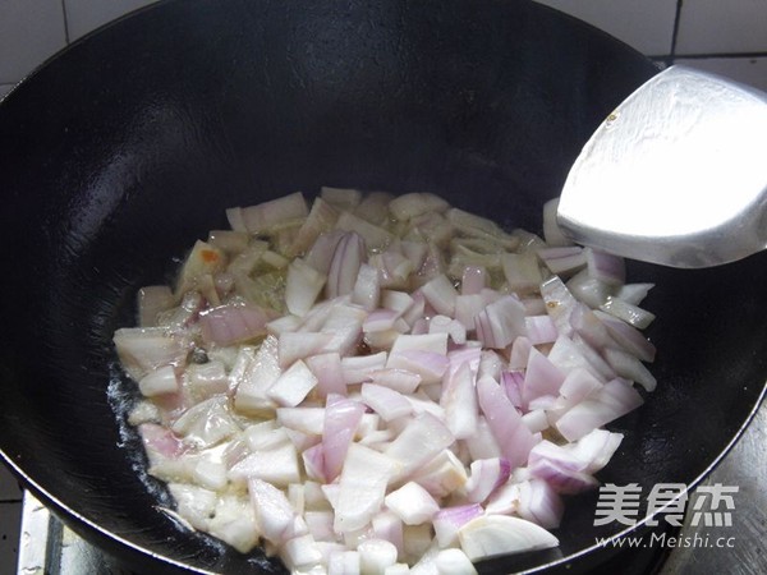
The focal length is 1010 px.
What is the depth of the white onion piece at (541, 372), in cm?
43.4
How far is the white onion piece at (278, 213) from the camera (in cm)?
50.7
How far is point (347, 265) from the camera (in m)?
0.484
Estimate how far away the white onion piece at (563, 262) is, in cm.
47.9
